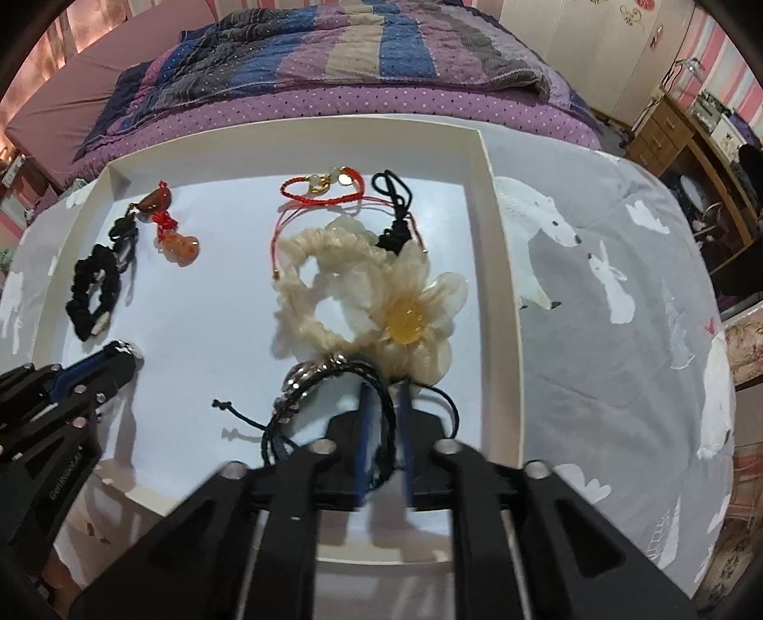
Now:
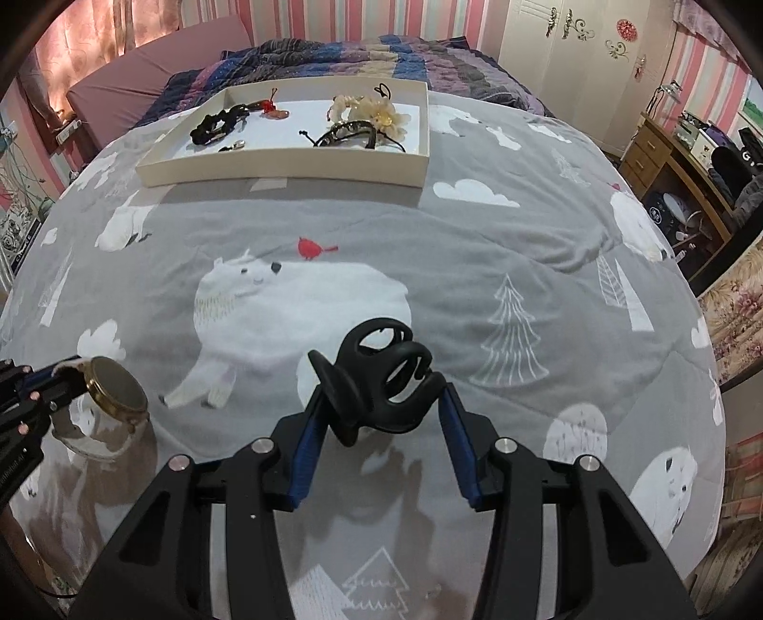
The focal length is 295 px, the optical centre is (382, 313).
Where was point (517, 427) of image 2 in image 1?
out of view
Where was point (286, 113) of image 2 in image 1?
[193, 250]
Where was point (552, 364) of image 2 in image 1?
out of view
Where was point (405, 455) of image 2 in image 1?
out of view
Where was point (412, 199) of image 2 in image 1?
hidden
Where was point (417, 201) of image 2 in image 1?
hidden
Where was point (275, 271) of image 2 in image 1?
out of view
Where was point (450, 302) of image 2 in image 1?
out of view
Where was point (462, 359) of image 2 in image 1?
out of view
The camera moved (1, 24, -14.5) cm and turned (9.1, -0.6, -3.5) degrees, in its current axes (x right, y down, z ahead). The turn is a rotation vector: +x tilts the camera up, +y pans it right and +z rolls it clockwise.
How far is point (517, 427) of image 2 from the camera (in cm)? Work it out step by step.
In image 1: out of view, so can't triangulate
Estimated depth ≈ 14.8 cm
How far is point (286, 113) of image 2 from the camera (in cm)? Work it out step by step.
In image 1: (193, 250)
Lens distortion: too large to triangulate
Estimated depth ≈ 30.6 cm
